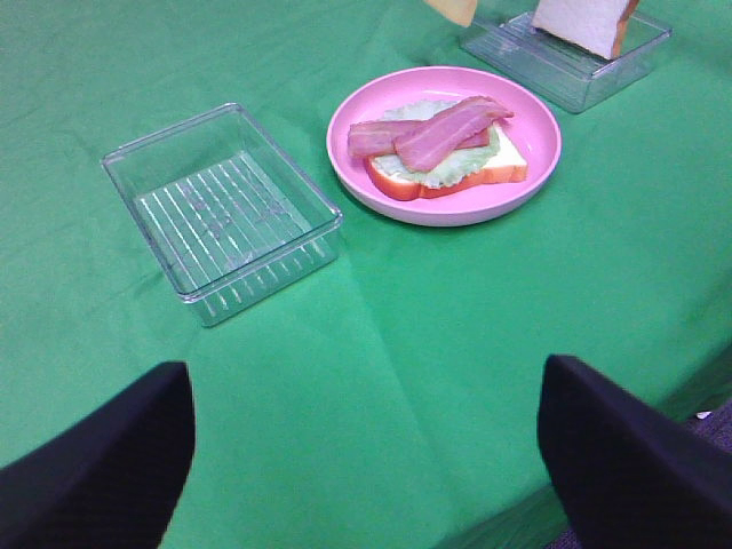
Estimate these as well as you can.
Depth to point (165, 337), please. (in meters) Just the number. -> 0.424
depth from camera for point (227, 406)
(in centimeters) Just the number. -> 38.6
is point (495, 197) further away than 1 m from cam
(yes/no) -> No
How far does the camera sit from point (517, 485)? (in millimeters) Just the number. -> 345
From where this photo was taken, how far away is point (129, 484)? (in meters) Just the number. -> 0.091
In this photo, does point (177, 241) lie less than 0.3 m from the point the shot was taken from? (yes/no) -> No
